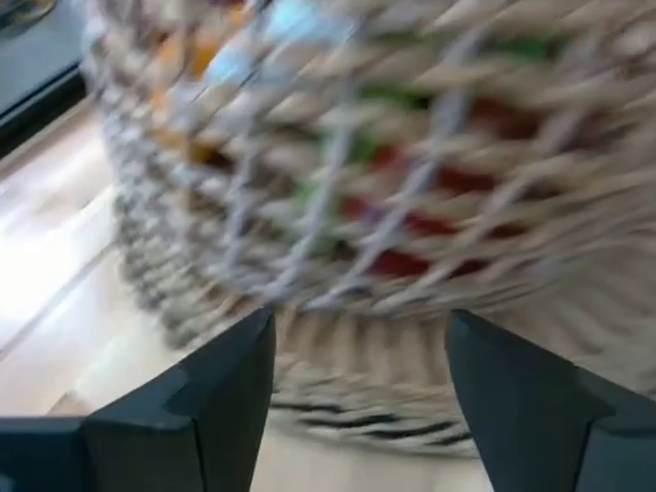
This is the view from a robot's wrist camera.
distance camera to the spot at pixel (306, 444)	18.9 cm
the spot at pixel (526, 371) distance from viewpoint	7.2 cm
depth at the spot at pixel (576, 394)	6.4 cm
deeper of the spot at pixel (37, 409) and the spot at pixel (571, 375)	the spot at pixel (37, 409)
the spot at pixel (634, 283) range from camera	22.0 cm
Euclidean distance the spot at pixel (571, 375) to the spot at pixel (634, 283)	18.8 cm
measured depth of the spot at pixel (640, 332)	20.6 cm
